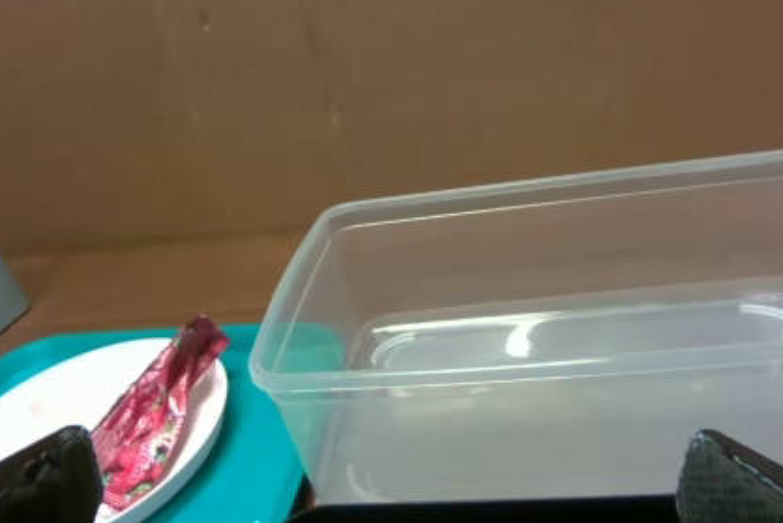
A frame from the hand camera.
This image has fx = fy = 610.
measured fingertip distance to the white plate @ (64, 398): 16.4 inches
